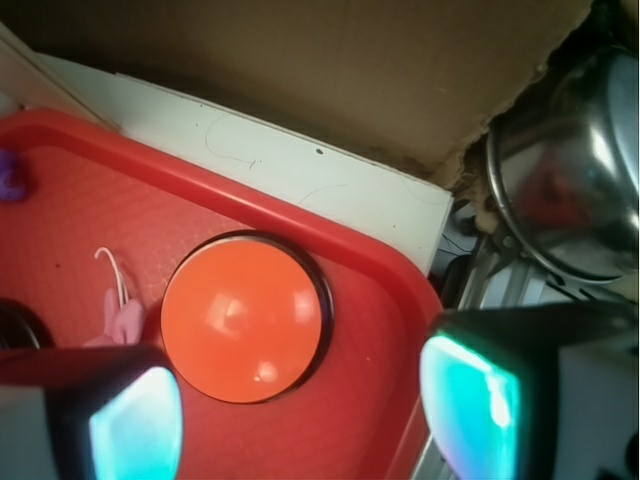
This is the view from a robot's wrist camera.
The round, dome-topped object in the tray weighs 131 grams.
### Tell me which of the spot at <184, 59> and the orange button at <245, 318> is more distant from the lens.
the spot at <184, 59>

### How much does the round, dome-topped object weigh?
131 grams

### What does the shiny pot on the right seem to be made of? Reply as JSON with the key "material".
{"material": "metal"}

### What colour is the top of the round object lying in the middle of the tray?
The top of the round object is orange.

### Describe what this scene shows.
A tray with raised edges holds a round, dome-topped object with a dark rim, along with a small pink item with a pale loop of string and a few things cut off at the left. Brown card and a white board sit behind the tray, and a shiny pot is at the right. Two gripper fingertips with glowing blue-green surfaces reach in from the bottom.

